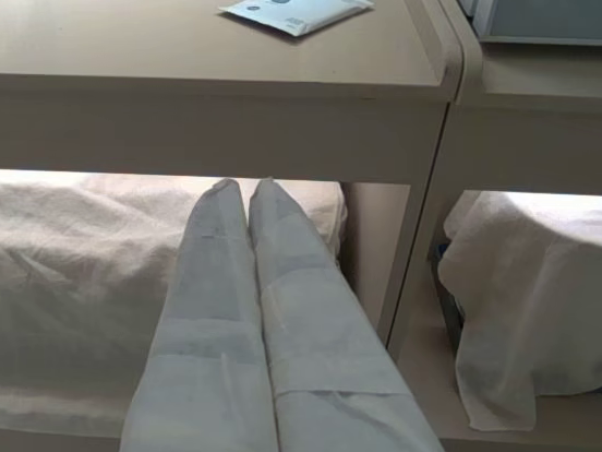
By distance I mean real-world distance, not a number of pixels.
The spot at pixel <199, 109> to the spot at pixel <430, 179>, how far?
22.4 cm

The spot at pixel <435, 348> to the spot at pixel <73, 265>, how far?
52.4 cm

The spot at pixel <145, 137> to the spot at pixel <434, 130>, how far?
25.0 cm

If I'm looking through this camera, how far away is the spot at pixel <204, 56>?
61.6 cm

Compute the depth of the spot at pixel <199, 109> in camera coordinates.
60.3 cm

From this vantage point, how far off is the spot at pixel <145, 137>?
61.7 cm

